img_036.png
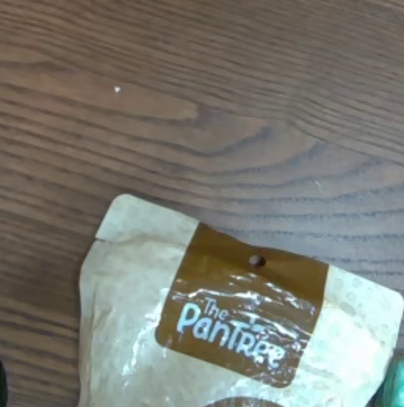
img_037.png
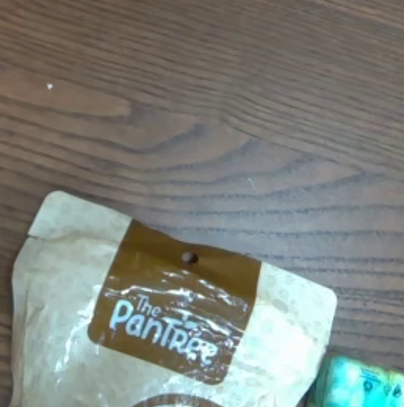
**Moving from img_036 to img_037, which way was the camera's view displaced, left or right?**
Right.

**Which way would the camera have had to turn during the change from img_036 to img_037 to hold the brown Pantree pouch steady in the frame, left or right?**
Left.

